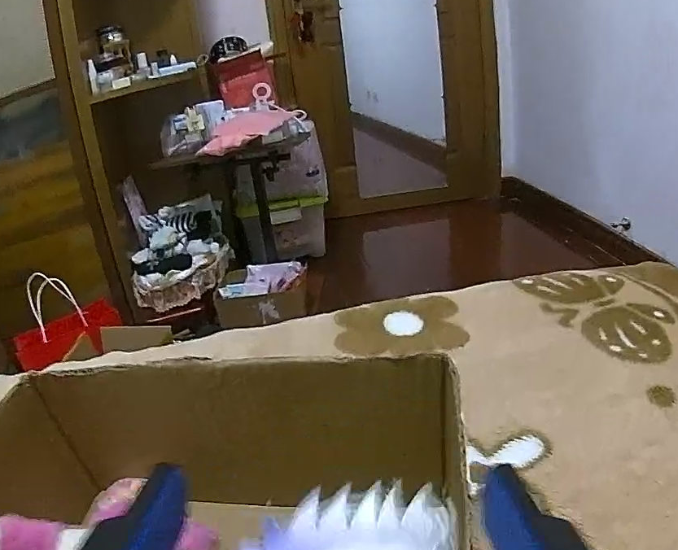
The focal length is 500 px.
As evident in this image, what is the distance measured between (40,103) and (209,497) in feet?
4.526

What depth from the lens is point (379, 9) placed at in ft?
6.050

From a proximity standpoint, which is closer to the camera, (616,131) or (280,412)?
(280,412)

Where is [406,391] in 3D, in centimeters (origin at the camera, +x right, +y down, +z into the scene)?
(3.1, 5.3, 22.4)

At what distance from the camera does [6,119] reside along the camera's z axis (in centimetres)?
121.5

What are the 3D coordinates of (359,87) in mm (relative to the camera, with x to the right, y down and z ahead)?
(83, -776, 1970)

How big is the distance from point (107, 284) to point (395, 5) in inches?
60.03

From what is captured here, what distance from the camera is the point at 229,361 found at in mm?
233

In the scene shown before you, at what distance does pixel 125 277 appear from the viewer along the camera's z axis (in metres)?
1.355

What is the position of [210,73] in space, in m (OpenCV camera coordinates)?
(-0.438, -0.709, 1.609)

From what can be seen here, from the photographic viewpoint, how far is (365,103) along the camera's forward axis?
200.1 centimetres

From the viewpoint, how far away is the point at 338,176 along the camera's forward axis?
6.653 ft

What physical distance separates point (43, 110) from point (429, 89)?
1484mm

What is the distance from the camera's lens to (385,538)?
0.121 meters

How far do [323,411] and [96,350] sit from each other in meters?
0.833

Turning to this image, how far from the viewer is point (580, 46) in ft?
4.861

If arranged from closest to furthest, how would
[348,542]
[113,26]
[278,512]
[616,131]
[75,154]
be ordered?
[348,542]
[278,512]
[75,154]
[113,26]
[616,131]

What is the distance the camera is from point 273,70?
178.2cm

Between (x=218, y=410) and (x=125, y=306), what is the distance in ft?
4.031

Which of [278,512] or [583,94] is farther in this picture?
[583,94]

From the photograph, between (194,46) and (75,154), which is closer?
(75,154)

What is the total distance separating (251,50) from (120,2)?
1.648ft

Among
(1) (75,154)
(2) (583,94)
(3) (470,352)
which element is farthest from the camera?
(2) (583,94)
